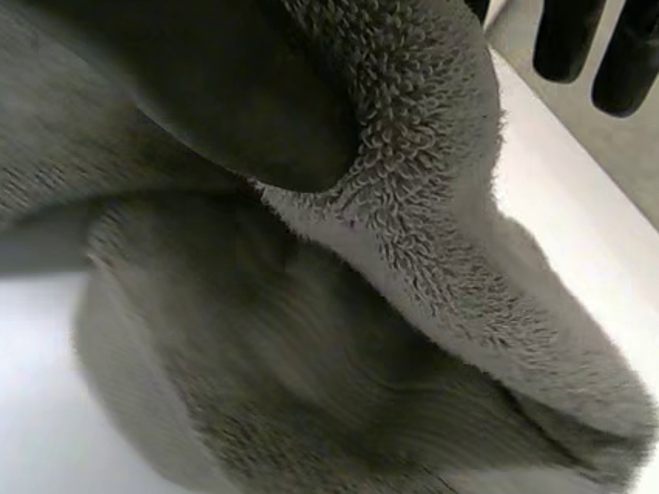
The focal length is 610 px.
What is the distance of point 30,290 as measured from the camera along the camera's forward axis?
0.647ft

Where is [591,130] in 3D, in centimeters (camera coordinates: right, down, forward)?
(32.8, -14.6, 73.3)

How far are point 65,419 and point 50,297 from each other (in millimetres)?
42

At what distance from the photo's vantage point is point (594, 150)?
0.724m

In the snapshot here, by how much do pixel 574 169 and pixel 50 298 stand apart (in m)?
0.590

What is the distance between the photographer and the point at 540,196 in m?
0.541

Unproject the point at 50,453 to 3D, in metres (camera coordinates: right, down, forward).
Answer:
(-0.074, 0.055, 0.168)

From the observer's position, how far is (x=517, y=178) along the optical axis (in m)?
0.547

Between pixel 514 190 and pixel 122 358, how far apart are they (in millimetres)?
408

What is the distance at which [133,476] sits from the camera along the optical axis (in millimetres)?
173

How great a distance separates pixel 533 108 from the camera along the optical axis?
2.471ft

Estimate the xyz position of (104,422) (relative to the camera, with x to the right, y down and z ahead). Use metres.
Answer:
(-0.064, 0.050, 0.179)

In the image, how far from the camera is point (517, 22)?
0.859 metres

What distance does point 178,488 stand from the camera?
17.5cm

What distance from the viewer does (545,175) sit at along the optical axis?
592 mm
